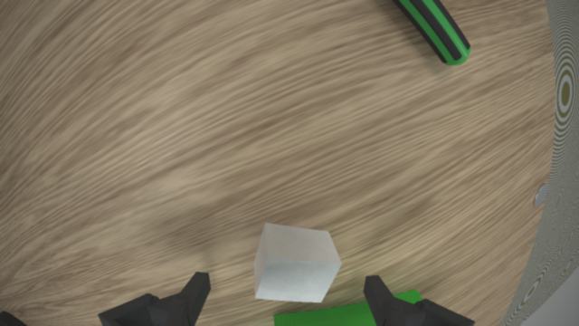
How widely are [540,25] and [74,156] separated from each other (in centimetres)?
29.3

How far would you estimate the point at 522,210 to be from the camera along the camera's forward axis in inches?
6.34

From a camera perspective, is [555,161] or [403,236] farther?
[555,161]

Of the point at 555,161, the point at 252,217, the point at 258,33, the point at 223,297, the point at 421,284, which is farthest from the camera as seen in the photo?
the point at 555,161

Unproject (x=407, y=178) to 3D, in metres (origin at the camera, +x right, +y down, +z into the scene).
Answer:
(0.062, 0.008, 0.128)

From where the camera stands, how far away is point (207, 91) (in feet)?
0.33

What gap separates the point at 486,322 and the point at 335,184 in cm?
36.7

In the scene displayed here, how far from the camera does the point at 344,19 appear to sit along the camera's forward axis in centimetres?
9.4

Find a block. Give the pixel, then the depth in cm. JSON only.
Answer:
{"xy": [294, 263], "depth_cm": 10.7}

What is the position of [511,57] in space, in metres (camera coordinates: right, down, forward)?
(0.134, -0.064, 0.108)

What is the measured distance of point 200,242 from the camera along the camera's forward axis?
0.13 m

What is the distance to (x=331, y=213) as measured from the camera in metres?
0.13

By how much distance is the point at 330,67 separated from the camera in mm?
102

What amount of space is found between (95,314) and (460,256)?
0.29 m

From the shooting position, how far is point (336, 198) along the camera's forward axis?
0.13 metres

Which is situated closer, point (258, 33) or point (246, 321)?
point (258, 33)

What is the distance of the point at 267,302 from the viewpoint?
0.494 feet

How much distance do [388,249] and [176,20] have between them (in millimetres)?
163

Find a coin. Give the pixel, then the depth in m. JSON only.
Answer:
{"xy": [540, 195], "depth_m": 0.157}
